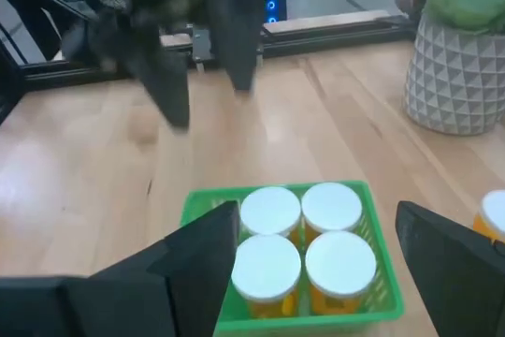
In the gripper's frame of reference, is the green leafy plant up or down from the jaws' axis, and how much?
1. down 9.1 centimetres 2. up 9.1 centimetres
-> 2
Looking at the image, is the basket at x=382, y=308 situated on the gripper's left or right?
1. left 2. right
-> 2
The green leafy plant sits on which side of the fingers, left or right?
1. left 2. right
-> 2
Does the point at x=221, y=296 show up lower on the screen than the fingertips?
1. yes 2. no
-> 1
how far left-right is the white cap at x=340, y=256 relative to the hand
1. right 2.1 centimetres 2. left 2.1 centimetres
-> 1
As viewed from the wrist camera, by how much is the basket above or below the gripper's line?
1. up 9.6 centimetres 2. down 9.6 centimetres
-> 2
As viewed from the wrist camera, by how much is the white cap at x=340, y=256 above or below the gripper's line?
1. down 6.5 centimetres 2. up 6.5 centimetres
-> 1
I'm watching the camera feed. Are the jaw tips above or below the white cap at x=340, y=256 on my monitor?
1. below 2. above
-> 2
